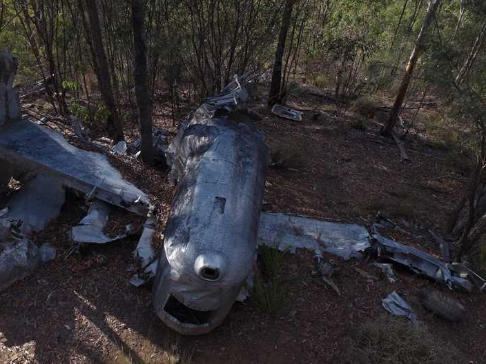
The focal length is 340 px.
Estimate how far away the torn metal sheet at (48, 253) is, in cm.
535.2
